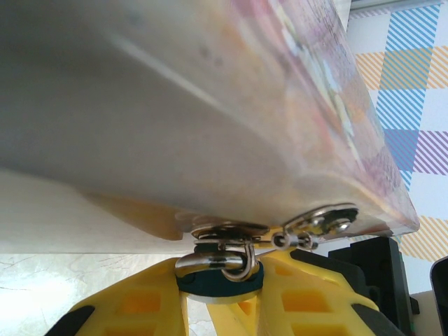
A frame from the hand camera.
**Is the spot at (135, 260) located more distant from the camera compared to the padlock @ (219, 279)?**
Yes.

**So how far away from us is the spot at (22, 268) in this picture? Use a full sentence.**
The spot at (22, 268) is at a depth of 6.0 inches.

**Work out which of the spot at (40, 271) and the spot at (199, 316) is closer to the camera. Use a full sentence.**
The spot at (40, 271) and the spot at (199, 316) differ in depth, and the closer of them is the spot at (40, 271).

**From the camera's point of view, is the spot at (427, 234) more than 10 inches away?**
Yes.

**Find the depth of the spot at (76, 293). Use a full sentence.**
The spot at (76, 293) is at a depth of 7.1 inches.

